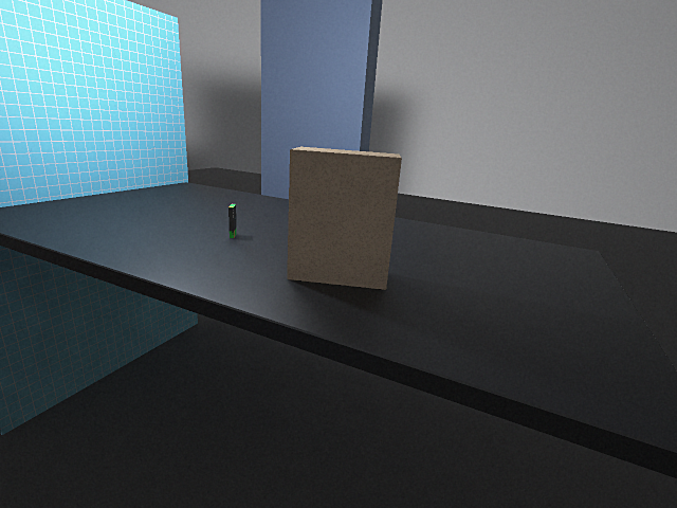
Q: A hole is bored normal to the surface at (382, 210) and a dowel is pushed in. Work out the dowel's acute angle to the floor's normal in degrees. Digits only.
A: 90
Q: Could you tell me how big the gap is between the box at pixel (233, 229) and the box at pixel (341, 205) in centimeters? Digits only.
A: 20
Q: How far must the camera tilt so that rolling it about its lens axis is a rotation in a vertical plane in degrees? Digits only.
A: 19
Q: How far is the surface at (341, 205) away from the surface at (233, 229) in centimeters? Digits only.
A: 33
